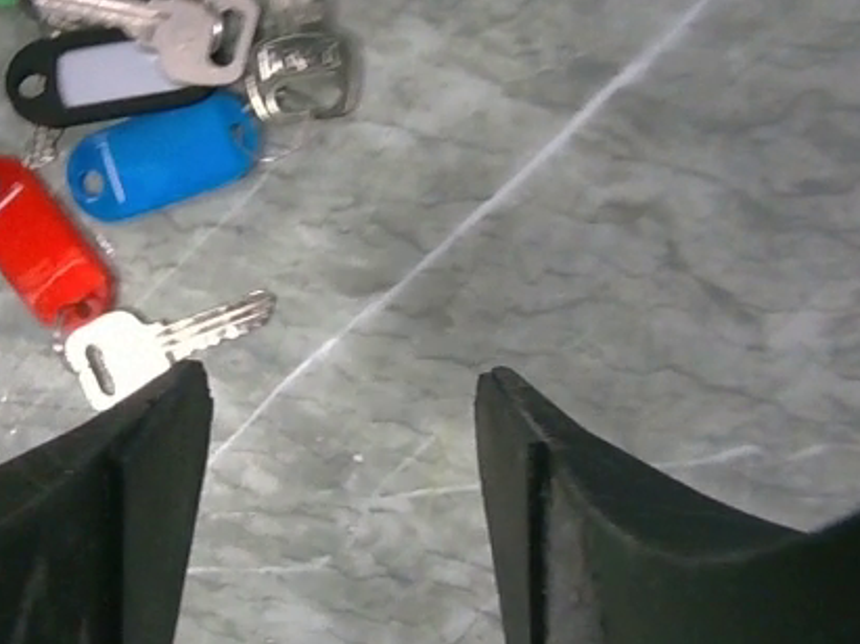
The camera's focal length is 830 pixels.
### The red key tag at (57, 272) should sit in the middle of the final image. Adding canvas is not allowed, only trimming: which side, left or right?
Right.

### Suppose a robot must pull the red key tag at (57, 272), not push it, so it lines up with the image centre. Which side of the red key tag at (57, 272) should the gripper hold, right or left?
Right.

